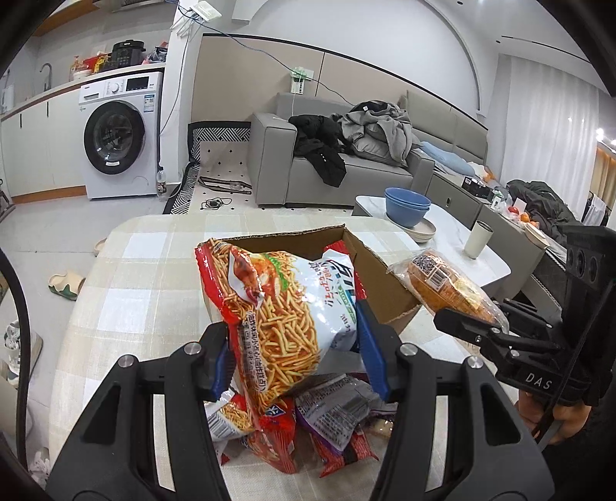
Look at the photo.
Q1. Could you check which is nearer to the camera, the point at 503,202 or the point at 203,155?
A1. the point at 503,202

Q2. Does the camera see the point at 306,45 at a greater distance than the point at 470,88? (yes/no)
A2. no

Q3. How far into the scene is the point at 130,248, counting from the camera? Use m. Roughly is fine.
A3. 0.5 metres

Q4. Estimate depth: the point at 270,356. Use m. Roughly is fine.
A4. 0.1 metres

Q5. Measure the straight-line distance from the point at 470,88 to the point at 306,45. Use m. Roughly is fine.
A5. 3.0 metres

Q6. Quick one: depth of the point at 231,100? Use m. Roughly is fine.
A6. 2.2 metres

